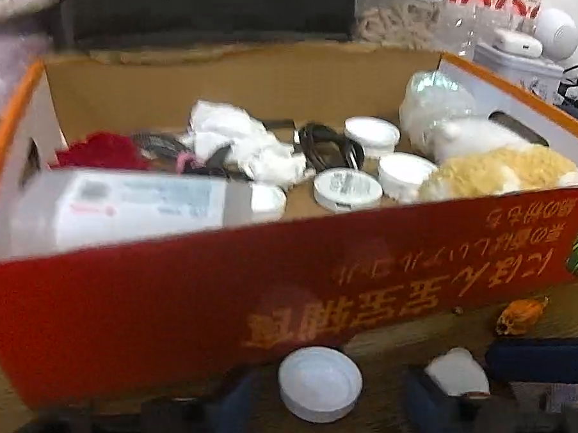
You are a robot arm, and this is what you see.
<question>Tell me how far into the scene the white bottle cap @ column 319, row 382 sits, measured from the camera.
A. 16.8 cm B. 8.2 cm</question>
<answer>A</answer>
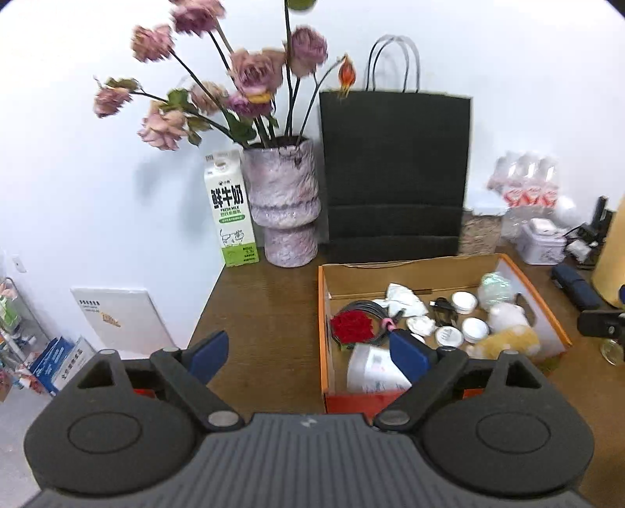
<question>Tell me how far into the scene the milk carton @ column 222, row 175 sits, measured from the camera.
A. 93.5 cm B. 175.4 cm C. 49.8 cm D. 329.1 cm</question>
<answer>C</answer>
